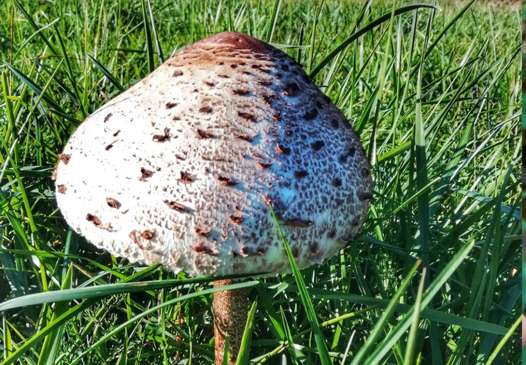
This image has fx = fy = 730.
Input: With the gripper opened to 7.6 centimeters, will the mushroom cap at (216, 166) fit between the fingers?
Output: no
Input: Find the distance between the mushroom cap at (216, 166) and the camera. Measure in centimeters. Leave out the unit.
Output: 29
